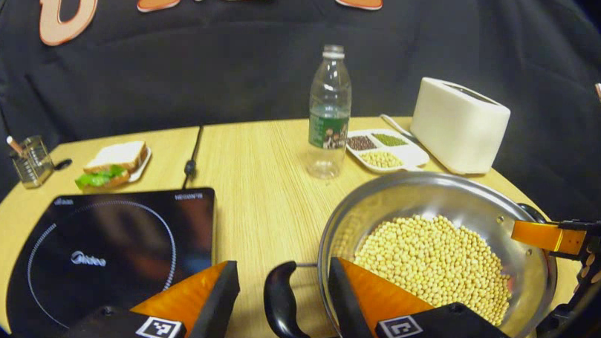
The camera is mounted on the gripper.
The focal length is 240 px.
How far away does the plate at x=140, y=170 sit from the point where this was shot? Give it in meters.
0.407 m.
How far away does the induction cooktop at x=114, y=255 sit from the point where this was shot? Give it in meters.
0.186 m.
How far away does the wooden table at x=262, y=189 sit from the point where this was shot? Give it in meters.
0.373 m.
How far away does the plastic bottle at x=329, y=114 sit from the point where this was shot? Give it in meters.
0.329 m.
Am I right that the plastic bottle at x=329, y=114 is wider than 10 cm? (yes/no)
No.
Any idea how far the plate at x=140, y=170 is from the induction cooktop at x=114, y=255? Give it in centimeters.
25.7 cm.
